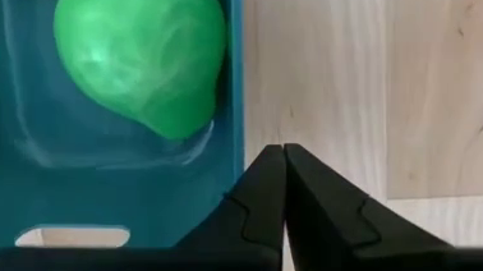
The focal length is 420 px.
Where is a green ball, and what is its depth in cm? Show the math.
Pixel: (141, 28)
Edges: (53, 24), (223, 54)
Apparent size = sqrt((223 - 53)**2 + (54 - 24)**2) = 173 px
Physical size ~ 4.9 cm
Depth = focal length * physical size / apparent size = 420 * 4.9 / 173 = 11.9 cm
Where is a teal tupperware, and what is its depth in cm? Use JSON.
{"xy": [22, 160], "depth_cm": 15.4}
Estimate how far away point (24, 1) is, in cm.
14.6
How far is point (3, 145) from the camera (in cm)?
15.3
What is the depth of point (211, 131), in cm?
15.1
